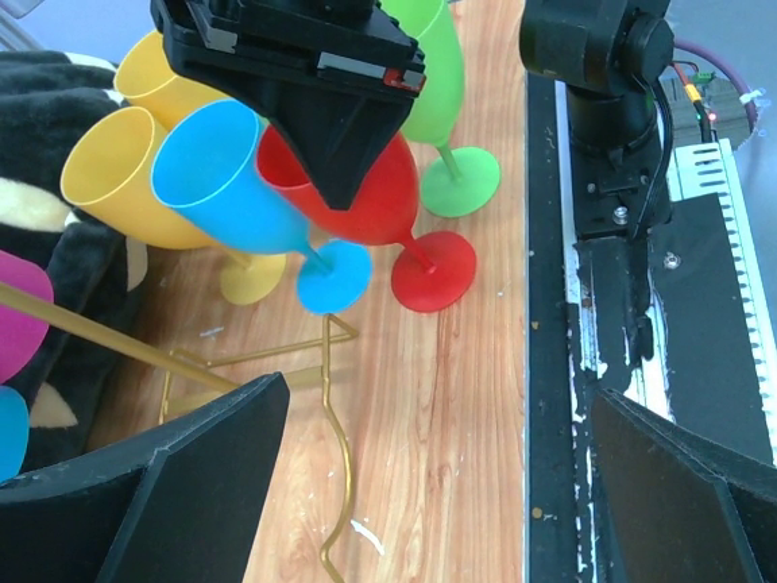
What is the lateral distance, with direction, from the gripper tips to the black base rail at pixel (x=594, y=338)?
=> The lateral shift required before the jaws line up with the black base rail at pixel (x=594, y=338) is 4.2 inches to the right.
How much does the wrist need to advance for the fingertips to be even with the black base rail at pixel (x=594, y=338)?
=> Along the tool axis, the black base rail at pixel (x=594, y=338) sits beyond the tool tip by 6.1 inches.
